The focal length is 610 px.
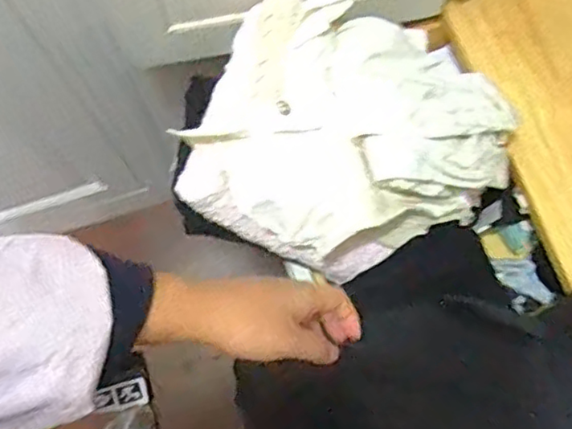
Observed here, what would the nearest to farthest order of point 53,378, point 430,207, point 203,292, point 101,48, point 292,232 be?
point 53,378 < point 203,292 < point 292,232 < point 430,207 < point 101,48

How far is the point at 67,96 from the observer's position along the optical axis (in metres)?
0.777

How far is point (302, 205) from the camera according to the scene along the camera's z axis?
1.843 feet

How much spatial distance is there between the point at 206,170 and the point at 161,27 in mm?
222

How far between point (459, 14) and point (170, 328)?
0.564m

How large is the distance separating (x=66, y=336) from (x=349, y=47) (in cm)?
38.6

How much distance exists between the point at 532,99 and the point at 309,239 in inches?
13.94

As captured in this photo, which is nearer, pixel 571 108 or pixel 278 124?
pixel 278 124

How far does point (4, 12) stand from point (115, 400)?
1.556 ft

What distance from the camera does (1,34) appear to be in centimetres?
68.6

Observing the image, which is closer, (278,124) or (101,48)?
(278,124)

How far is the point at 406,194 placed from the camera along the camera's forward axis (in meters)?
0.575

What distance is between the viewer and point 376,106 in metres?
0.566

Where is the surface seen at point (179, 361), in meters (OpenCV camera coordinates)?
(-0.204, 0.281, 1.176)

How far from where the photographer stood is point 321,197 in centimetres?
56.0

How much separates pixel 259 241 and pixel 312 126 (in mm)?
126

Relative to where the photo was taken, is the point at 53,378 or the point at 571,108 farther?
the point at 571,108

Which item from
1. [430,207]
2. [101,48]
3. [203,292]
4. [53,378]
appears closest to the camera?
[53,378]

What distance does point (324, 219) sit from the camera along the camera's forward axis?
56.2 cm

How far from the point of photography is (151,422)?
1136 millimetres

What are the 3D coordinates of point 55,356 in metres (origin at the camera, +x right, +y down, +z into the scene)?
(-0.119, 0.073, 0.317)

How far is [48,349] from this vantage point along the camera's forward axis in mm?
315

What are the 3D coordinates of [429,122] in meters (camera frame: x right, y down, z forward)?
(0.132, -0.085, 0.565)
